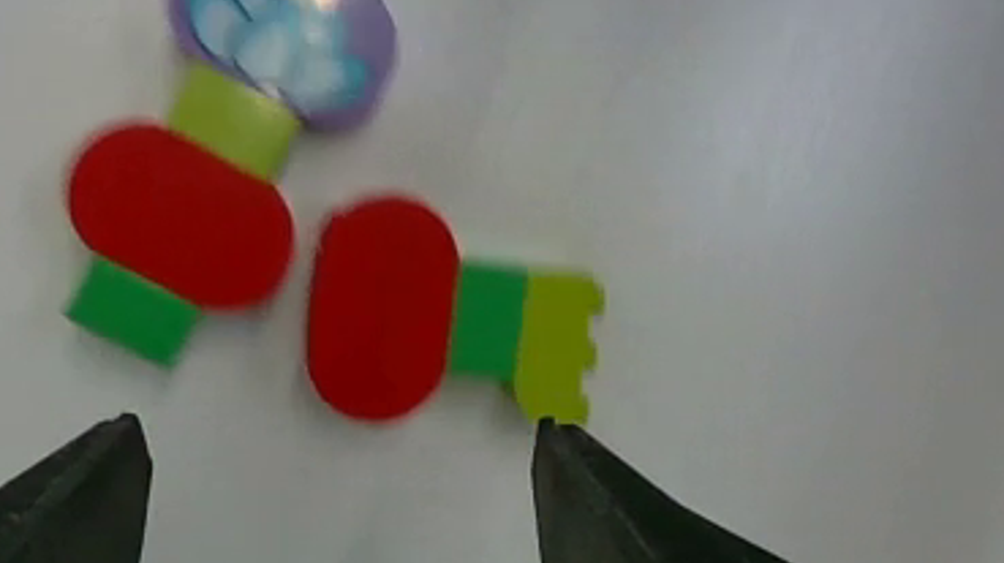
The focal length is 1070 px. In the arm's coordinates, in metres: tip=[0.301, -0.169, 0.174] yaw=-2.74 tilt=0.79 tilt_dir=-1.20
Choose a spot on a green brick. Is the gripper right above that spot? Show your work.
Green brick: pixel (123, 308)
Spot straight below the gripper: (342, 341)
Gap right in the picture ≈ -0.059 m
Gap up in the picture ≈ 0.010 m
Picture right, in the arm's axes = (cos(yaw), sin(yaw)) = (cos(-2.74), sin(-2.74)) = (-0.920, -0.391)
Picture up, in the arm's axes = (-sin(yaw), cos(yaw)) = (0.391, -0.920)
Move = gap right × picture right + gap up × picture up = -0.059 × (-0.920, -0.391) + 0.010 × (0.391, -0.920) = (0.058, 0.014) m
Target = tip + move = (0.301, -0.169) + (0.058, 0.014) = (0.359, -0.155) m
Length of the move = √(0.058² + 0.014²) = 0.060 m
Lined up (within 0.02 m)? 0.060 ≥ 0.02, so no
